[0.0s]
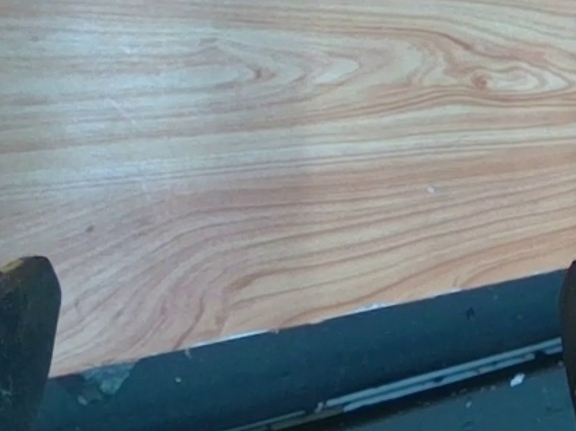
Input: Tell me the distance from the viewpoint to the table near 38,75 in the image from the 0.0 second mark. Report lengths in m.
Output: 0.232 m.
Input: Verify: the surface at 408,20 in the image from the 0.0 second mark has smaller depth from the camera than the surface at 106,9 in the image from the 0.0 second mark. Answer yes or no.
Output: No.
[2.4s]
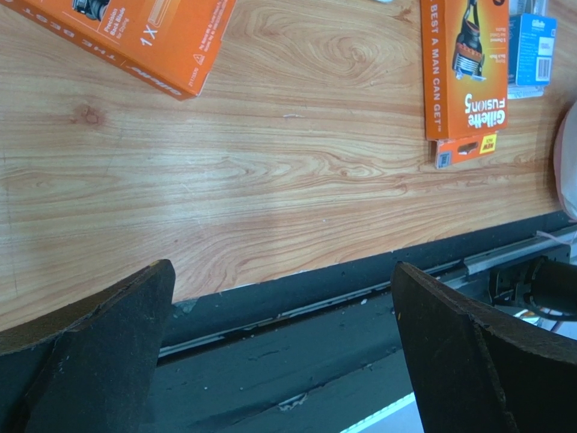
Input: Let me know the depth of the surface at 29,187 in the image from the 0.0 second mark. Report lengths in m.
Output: 0.237 m.
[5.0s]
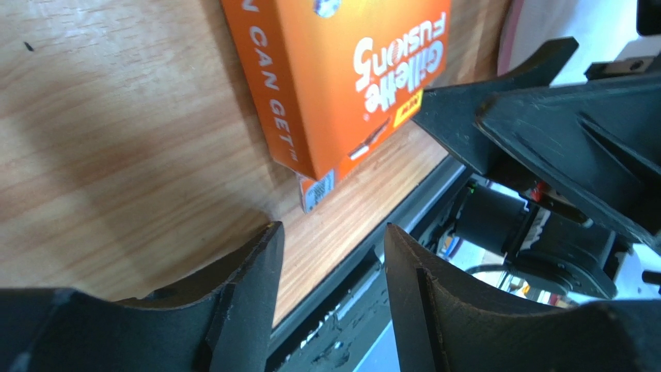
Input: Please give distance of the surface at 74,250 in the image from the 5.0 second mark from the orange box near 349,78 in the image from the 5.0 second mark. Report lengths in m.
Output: 0.096 m.
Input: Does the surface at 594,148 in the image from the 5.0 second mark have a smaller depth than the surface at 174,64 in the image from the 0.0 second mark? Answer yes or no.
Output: Yes.
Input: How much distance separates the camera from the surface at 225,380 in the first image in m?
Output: 0.297 m.
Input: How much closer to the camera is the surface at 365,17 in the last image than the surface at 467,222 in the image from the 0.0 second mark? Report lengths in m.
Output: 0.208 m.
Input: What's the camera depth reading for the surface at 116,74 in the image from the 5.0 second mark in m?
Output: 0.080 m.
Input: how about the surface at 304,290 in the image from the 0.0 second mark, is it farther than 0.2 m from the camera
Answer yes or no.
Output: Yes.
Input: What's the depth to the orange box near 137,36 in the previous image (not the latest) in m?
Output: 0.192 m.
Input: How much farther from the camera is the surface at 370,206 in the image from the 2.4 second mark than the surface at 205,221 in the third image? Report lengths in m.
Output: 0.217 m.
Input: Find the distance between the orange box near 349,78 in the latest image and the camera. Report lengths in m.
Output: 0.115 m.
